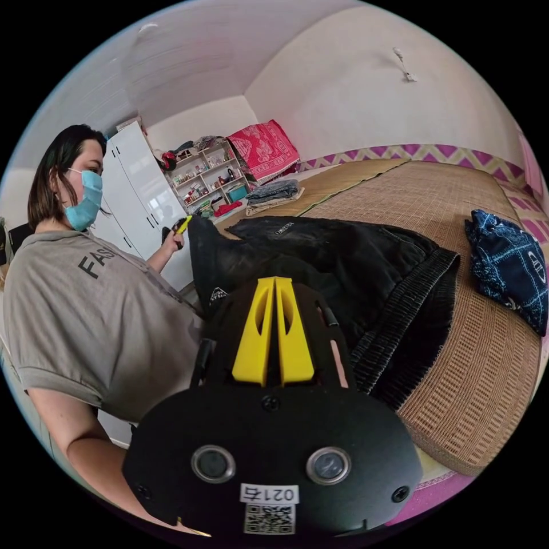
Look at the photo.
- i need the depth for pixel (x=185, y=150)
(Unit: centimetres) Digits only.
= 218.4
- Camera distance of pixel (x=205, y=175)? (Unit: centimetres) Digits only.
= 263.5
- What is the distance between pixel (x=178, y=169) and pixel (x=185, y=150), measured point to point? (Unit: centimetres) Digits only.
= 42.5
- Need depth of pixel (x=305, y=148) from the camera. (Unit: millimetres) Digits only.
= 2375
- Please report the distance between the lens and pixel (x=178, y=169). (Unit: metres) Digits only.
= 2.433
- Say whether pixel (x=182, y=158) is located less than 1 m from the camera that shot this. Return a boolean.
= False
